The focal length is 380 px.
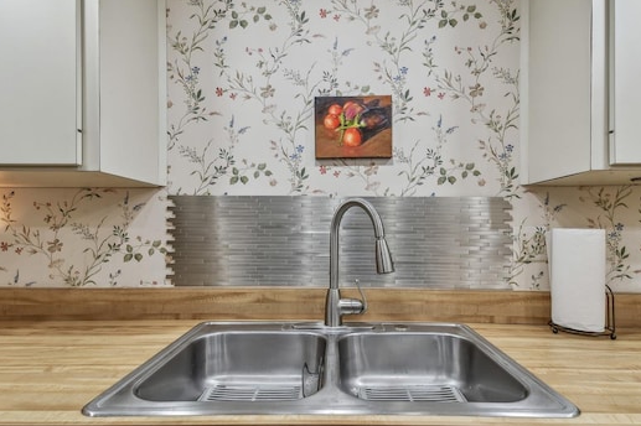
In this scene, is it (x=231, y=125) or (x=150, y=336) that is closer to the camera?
(x=150, y=336)

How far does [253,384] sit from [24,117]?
949 millimetres

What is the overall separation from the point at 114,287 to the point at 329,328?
2.54 ft

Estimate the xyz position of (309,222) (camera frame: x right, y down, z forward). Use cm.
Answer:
(-4, 3, 133)

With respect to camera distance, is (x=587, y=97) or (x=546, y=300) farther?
(x=546, y=300)

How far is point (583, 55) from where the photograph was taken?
0.99 meters

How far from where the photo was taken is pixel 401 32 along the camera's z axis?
1354mm

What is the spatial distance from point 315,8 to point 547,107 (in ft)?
2.77

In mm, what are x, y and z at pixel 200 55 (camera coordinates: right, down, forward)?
(-424, -557, 1384)

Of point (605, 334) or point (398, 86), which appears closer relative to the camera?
point (605, 334)

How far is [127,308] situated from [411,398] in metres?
0.99

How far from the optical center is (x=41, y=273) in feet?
4.46

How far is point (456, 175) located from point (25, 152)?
128 centimetres

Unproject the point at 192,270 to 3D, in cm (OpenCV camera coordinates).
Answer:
(-45, 21, 134)

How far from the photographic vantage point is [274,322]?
49.5 inches

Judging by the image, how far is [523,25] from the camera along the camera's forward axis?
4.32 feet

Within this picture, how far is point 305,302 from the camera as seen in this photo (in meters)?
1.30

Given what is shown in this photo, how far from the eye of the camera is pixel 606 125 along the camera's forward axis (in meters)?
0.95

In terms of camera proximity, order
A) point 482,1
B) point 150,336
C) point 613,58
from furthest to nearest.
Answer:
point 482,1, point 150,336, point 613,58

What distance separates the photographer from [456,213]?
4.29 ft

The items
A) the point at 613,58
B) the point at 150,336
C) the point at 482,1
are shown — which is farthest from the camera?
the point at 482,1

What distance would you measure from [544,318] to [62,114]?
5.10 ft

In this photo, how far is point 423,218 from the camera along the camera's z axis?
131 cm
